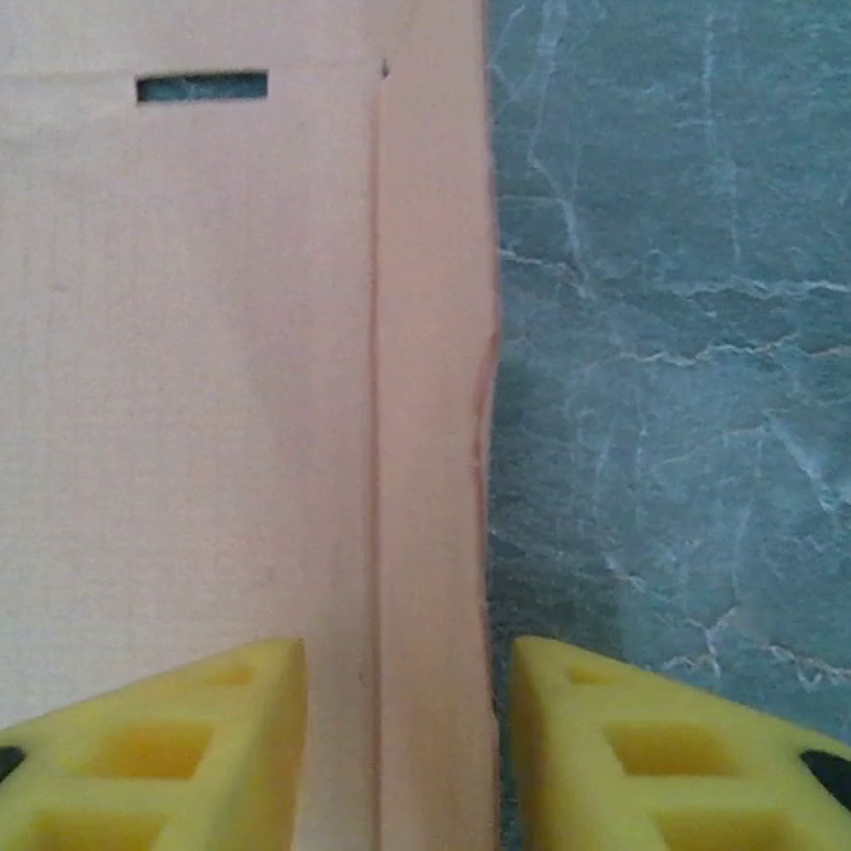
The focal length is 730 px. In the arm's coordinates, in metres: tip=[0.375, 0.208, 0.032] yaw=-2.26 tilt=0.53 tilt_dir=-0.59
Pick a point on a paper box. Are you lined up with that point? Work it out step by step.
Paper box: pixel (150, 350)
Where the gripper would land: (415, 656)
Error right in the picture ≈ -0.041 m
Error up in the picture ≈ 0.043 m
Picture right, in the arm's axes = (cos(yaw), sin(yaw)) = (cos(-2.26), sin(-2.26)) = (-0.636, -0.772)
Picture up, in the arm's axes = (-sin(yaw), cos(yaw)) = (0.772, -0.636)
Move = error right × picture right + error up × picture up = -0.041 × (-0.636, -0.772) + 0.043 × (0.772, -0.636) = (0.059, 0.004) m
Target = tip + move = (0.375, 0.208) + (0.059, 0.004) = (0.434, 0.212) m
Length of the move = √(0.059² + 0.004²) = 0.059 m
Lined up (within 0.02 m)? 0.059 ≥ 0.02, so no
